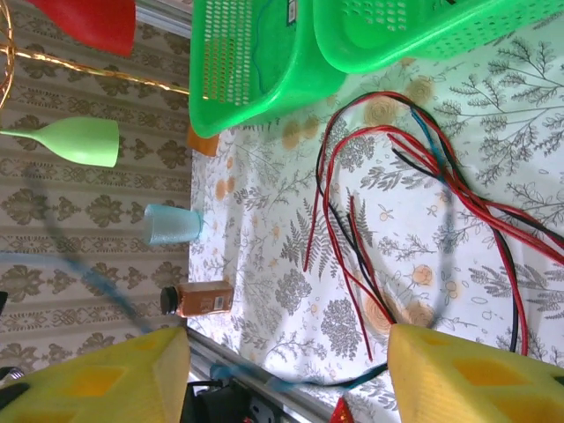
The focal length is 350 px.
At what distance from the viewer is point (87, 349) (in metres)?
0.68

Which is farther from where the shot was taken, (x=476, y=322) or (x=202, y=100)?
(x=202, y=100)

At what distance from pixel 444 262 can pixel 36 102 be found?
756 millimetres

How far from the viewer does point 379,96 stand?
34.0cm

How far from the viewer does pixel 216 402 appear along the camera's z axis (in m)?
0.47

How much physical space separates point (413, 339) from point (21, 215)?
0.76 m

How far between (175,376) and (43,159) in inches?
28.84

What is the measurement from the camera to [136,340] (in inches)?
3.26

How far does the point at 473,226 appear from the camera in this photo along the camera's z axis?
26.0 cm

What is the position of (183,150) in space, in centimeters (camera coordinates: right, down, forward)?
(-24.1, -14.6, 82.1)

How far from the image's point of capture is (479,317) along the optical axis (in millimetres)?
253

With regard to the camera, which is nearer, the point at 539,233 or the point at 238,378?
the point at 539,233

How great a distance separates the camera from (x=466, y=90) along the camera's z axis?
27.0 cm

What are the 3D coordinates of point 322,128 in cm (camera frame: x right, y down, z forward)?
(4.4, -9.8, 40.8)

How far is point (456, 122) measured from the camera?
10.85 inches

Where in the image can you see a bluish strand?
(88, 280)

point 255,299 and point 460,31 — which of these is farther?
point 255,299

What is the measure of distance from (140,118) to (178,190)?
0.18 m
